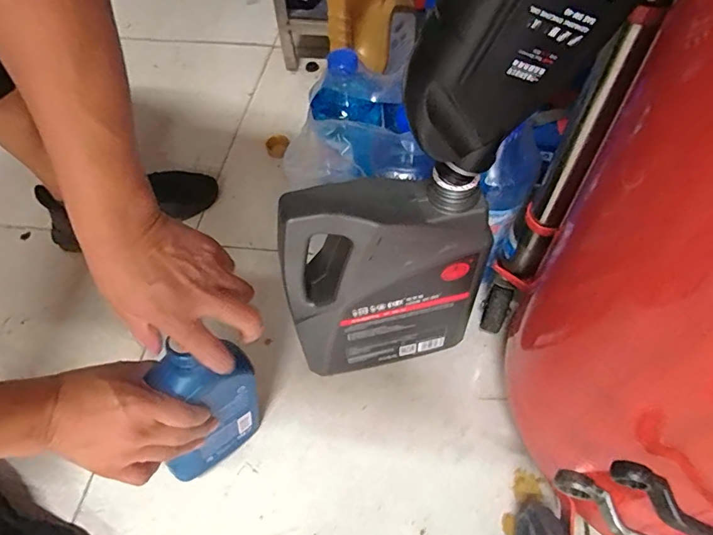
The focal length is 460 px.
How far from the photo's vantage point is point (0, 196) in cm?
107.4

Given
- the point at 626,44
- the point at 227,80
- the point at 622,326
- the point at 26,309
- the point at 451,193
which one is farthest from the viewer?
the point at 227,80

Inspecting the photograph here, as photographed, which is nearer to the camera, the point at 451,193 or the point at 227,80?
the point at 451,193

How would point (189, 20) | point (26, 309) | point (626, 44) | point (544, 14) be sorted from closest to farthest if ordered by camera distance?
point (544, 14)
point (626, 44)
point (26, 309)
point (189, 20)

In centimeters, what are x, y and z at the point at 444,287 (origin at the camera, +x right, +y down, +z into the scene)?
(9.6, 2.2, 50.4)

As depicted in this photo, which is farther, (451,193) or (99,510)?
(99,510)

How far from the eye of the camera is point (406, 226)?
41.7cm

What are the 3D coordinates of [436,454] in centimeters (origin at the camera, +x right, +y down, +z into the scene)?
(10.1, 23.8, 58.9)

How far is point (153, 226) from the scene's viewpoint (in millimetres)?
369

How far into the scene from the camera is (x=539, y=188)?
518 mm

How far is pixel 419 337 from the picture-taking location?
0.60 metres

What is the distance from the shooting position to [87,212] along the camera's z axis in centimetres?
33.5

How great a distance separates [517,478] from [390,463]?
157 mm

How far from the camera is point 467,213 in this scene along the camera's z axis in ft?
1.44

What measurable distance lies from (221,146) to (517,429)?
74.1 centimetres

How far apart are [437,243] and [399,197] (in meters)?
0.06

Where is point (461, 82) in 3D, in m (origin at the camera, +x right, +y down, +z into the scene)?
(0.071, -0.125, 0.313)

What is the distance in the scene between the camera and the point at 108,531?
1.811 feet

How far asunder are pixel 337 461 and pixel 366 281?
0.26 m

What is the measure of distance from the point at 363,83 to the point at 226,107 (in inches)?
20.67

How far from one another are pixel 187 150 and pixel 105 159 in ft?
2.08

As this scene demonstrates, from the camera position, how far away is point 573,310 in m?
0.54

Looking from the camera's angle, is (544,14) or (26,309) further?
(26,309)
